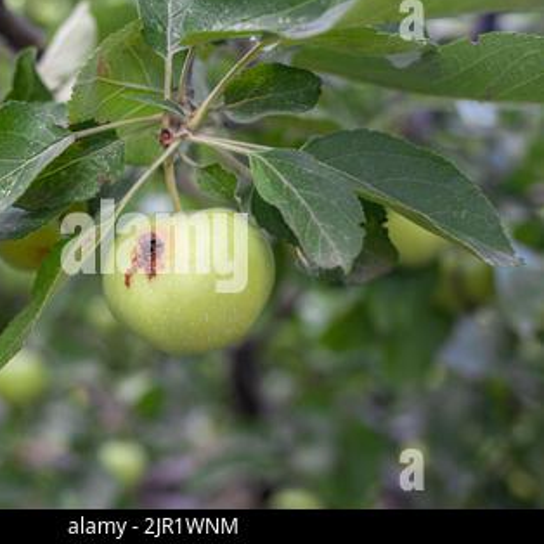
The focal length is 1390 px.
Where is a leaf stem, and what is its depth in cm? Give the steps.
Position in the image: (224, 84)
Opposite edges: (187, 127), (262, 40)
Apparent size = √((262 - 187)² + (127 - 40)²) = 115 px
Physical size ≈ 3.9 cm
Depth = focal length × physical size / apparent size = 1390 × 3.9 / 115 = 47.1 cm
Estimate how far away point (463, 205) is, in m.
0.46
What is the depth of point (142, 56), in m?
0.48
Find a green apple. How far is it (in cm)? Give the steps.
Position in the image: (189, 279)
Opposite edges: (104, 290), (274, 269)
Apparent size = √((274 - 104)² + (290 - 269)²) = 171 px
Physical size ≈ 5.7 cm
Depth = focal length × physical size / apparent size = 1390 × 5.7 / 171 = 46.3 cm
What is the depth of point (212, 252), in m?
0.46
